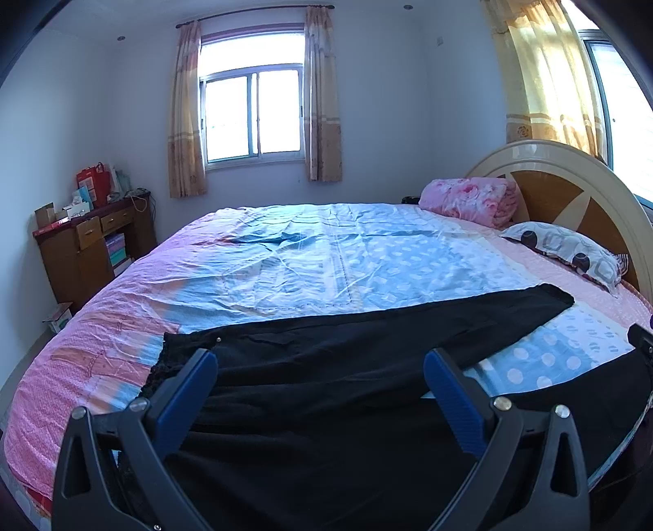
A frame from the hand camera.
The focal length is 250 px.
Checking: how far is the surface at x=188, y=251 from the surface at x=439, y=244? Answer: Close to 792 mm.
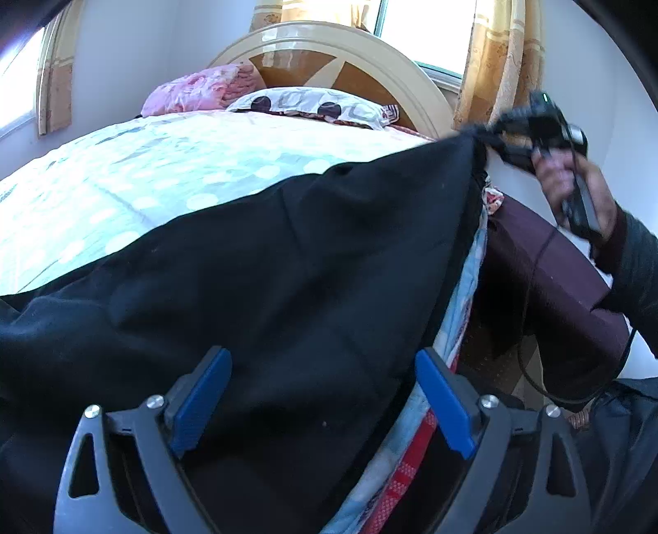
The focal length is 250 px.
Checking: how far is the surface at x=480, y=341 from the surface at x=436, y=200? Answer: Close to 343 mm.
